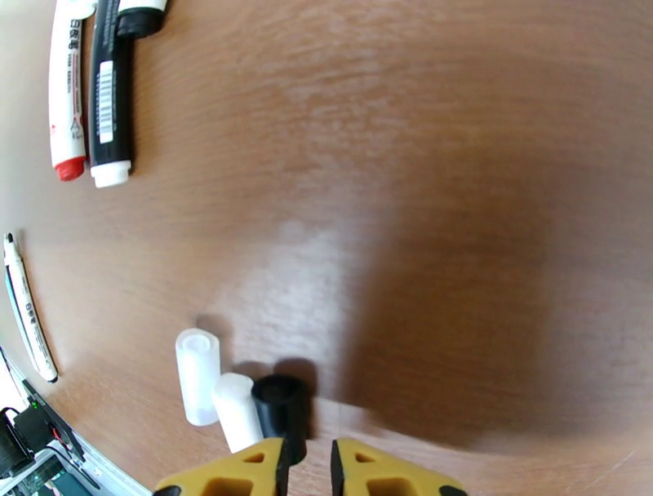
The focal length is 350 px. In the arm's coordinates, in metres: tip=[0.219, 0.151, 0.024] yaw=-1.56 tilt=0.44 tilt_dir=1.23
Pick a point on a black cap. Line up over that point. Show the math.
Black cap: at (282, 405)
Spot straight below the gripper: (345, 411)
Gap right in the image ≈ -0.016 m
Gap up in the image ≈ 0.008 m
Image right, in the arm's axes = (cos(yaw), sin(yaw)) = (cos(-1.56), sin(-1.56)) = (0.011, -1.000)
Image up, in the arm's axes = (-sin(yaw), cos(yaw)) = (1.000, 0.011)
Move = gap right · image right + gap up · image up = -0.016 · (0.011, -1.000) + 0.008 · (1.000, 0.011) = (0.008, 0.016) m
New position = tip + move = (0.219, 0.151) + (0.008, 0.016) = (0.227, 0.167) m
Length of the move = √(0.008² + 0.016²) = 0.018 m
Lined up already (within 0.02 m)? 0.018 < 0.02, so yes
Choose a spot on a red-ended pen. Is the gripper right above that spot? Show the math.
Red-ended pen: at (64, 89)
Spot straight below the gripper: (345, 411)
Gap right in the image ≈ -0.117 m
Gap up in the image ≈ 0.119 m
Image right, in the arm's axes = (cos(yaw), sin(yaw)) = (cos(-1.56), sin(-1.56)) = (0.011, -1.000)
Image up, in the arm's axes = (-sin(yaw), cos(yaw)) = (1.000, 0.011)
Move = gap right · image right + gap up · image up = -0.117 · (0.011, -1.000) + 0.119 · (1.000, 0.011) = (0.118, 0.118) m
New position = tip + move = (0.219, 0.151) + (0.118, 0.118) = (0.337, 0.269) m
Length of the move = √(0.118² + 0.118²) = 0.167 m
Lined up (within 0.02 m)? 0.167 ≥ 0.02, so no
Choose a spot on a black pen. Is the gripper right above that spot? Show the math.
Black pen: at (110, 89)
Spot straight below the gripper: (345, 411)
Gap right in the image ≈ -0.077 m
Gap up in the image ≈ 0.107 m
Image right, in the arm's axes = (cos(yaw), sin(yaw)) = (cos(-1.56), sin(-1.56)) = (0.011, -1.000)
Image up, in the arm's axes = (-sin(yaw), cos(yaw)) = (1.000, 0.011)
Move = gap right · image right + gap up · image up = -0.077 · (0.011, -1.000) + 0.107 · (1.000, 0.011) = (0.106, 0.078) m
New position = tip + move = (0.219, 0.151) + (0.106, 0.078) = (0.325, 0.229) m
Length of the move = √(0.106² + 0.078²) = 0.132 m
Lined up (within 0.02 m)? 0.132 ≥ 0.02, so no
